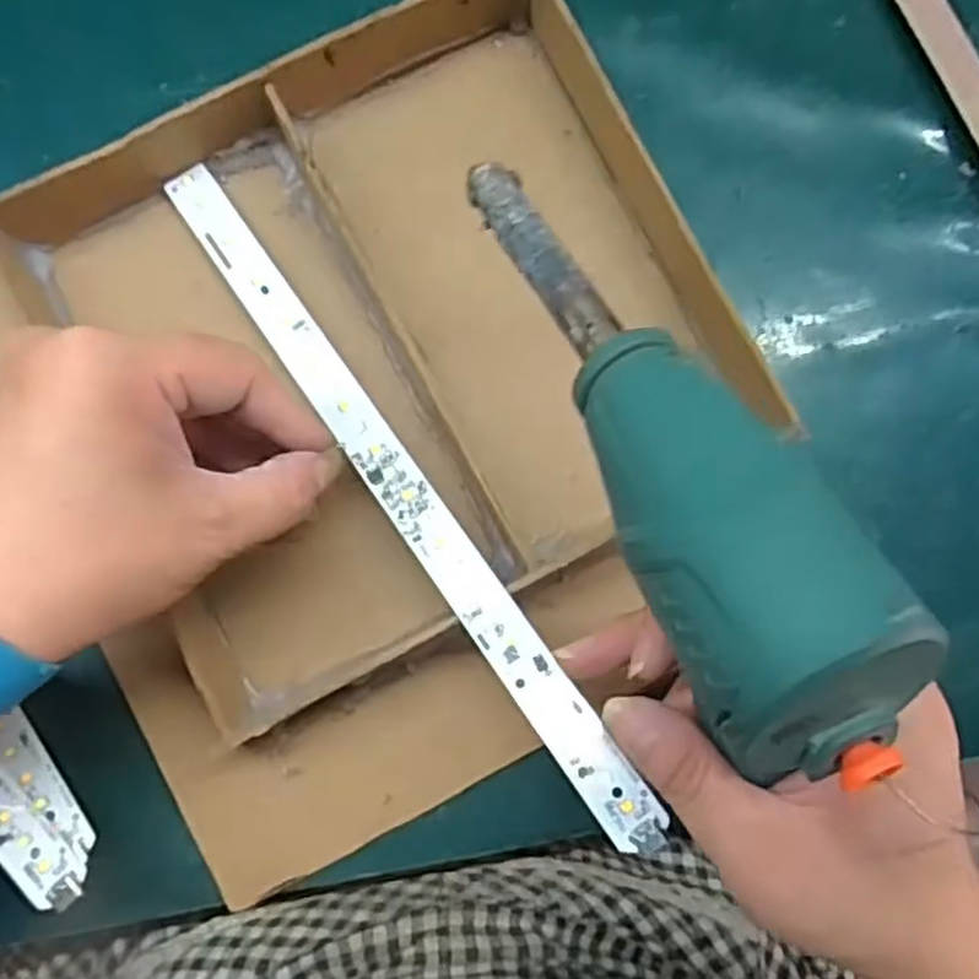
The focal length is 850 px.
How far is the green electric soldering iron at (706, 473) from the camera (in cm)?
19.2
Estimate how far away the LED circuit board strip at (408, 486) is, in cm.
28.9
